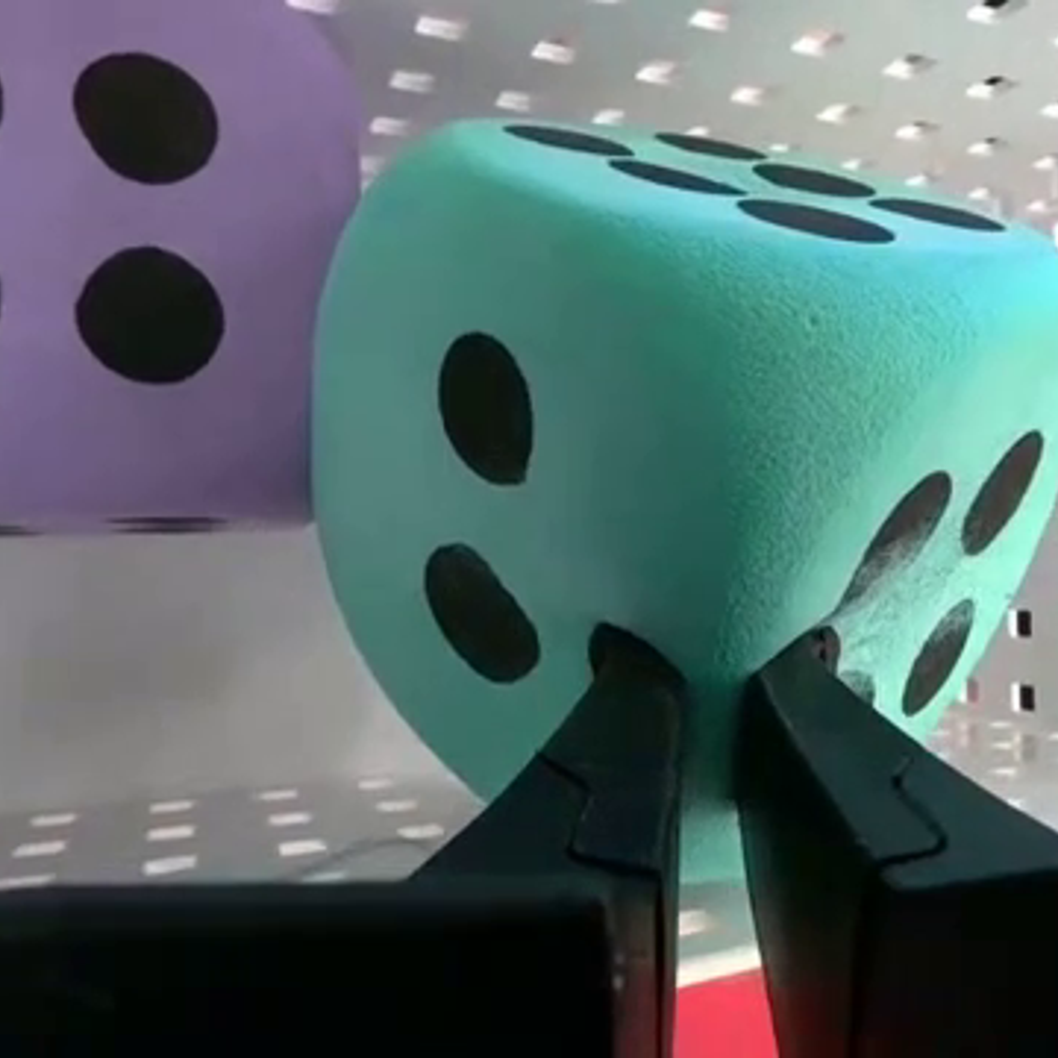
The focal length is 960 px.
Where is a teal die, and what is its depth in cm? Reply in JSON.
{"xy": [706, 368], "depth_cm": 9.1}
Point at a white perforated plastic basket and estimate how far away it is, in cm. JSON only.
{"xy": [7, 709], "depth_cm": 18.3}
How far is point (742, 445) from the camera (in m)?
0.092
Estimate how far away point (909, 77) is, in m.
0.175
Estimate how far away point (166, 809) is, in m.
0.182
